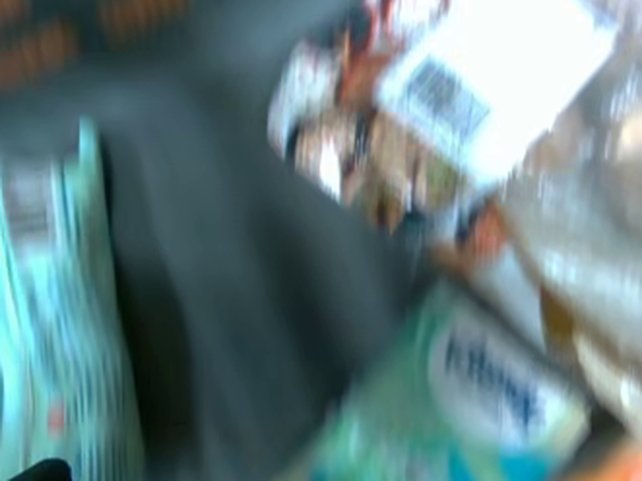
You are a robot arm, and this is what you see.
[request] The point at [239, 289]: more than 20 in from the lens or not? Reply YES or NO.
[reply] NO
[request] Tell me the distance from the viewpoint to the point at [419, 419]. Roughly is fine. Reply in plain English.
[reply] The range from the camera to the point at [419, 419] is 6 in.
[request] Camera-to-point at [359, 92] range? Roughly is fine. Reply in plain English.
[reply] From the lens, the point at [359, 92] is about 7 in away.
